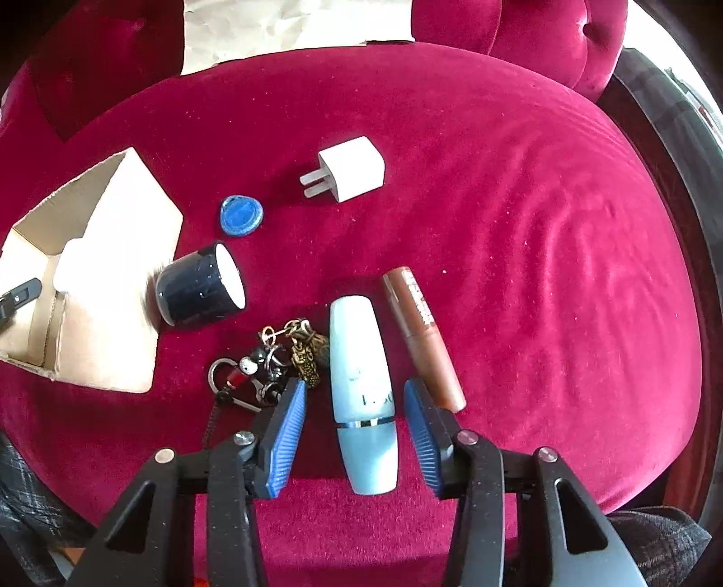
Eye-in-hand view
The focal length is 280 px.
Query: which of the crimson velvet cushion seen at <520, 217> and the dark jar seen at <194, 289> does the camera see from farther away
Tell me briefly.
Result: the crimson velvet cushion
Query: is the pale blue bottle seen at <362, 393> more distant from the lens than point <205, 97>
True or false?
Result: False.
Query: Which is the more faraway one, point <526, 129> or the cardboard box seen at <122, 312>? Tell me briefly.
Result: I think point <526, 129>.
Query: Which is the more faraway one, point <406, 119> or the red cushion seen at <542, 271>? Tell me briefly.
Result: Probably point <406, 119>.
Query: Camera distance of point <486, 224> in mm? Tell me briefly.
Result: Point <486, 224> sits about 152 mm away.
